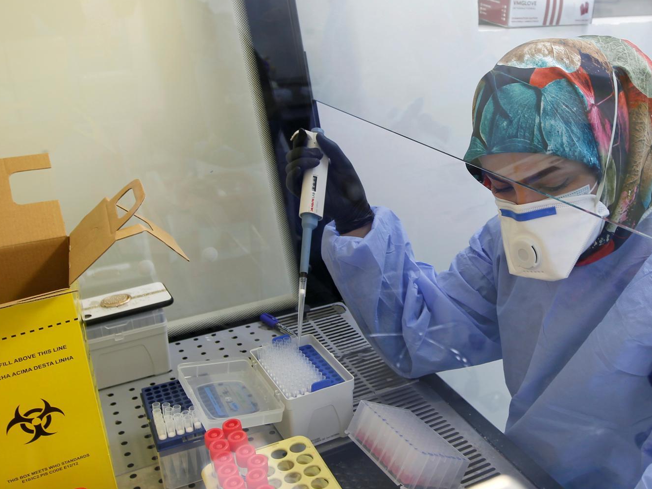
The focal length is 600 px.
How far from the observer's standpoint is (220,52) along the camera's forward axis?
1367mm

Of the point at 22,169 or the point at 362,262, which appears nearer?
the point at 22,169

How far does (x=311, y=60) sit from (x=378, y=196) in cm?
40

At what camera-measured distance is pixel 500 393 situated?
39.9 inches

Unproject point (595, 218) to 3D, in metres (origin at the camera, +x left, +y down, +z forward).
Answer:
(-0.31, -0.03, 0.68)

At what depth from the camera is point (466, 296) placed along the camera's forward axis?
111 centimetres

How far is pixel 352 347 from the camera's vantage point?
45.4 inches

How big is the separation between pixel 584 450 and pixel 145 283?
992 millimetres

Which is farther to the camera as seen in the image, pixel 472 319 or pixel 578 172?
pixel 472 319

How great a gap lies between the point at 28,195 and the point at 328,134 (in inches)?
25.1

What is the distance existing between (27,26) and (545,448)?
1.22 meters

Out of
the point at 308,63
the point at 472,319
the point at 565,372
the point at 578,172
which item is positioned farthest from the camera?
the point at 308,63

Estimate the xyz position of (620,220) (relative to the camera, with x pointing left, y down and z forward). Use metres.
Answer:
(-0.34, -0.03, 0.67)

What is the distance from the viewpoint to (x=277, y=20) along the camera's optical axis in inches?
53.2

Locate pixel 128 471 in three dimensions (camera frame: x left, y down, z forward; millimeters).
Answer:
(293, 338, 894)

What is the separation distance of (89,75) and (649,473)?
4.04 ft

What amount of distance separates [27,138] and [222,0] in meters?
0.50

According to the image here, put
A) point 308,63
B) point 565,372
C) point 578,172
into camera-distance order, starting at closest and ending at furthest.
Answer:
1. point 578,172
2. point 565,372
3. point 308,63

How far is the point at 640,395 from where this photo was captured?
0.71 metres

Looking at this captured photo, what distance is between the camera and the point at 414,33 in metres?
1.07

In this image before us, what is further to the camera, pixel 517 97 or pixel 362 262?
pixel 362 262

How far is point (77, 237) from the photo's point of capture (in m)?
0.91

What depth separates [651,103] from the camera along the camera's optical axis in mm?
726
